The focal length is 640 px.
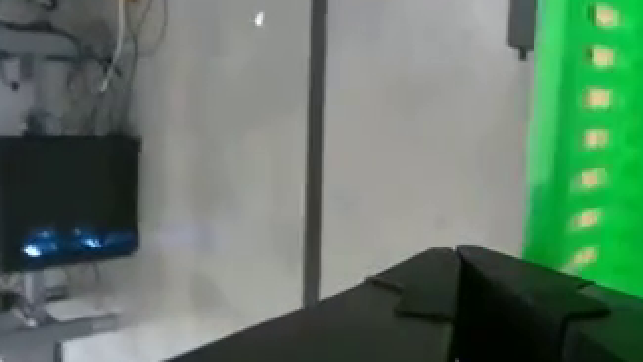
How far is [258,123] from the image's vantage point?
1736 mm

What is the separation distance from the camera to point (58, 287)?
262.9cm

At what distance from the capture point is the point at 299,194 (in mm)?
1599

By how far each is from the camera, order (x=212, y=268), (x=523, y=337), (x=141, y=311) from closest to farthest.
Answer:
(x=523, y=337)
(x=212, y=268)
(x=141, y=311)

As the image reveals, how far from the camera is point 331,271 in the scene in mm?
1522

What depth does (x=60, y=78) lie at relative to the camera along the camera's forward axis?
2897 mm

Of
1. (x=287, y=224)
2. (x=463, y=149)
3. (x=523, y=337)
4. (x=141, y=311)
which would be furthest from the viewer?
(x=141, y=311)

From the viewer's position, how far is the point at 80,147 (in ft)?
7.446

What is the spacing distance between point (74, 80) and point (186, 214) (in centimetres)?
110.4

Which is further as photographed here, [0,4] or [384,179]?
[0,4]

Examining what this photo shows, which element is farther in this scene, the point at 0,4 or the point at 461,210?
the point at 0,4

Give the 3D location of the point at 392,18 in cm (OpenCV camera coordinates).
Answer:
(15.1, -33.9, 132.3)

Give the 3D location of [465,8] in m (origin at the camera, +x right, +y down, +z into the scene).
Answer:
(0.272, -0.323, 1.173)

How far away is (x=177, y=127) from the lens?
2.129m

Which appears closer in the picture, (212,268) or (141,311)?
(212,268)

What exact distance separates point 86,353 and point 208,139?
1311 millimetres

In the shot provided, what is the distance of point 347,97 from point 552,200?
4.381 feet

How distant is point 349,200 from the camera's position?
1.457 metres

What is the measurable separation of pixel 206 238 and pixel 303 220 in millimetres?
531

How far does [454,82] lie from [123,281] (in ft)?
5.982

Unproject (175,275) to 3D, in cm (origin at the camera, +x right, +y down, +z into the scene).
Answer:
(-48.1, 31.7, 222.5)

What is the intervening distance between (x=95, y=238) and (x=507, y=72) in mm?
1676

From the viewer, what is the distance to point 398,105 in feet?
4.336
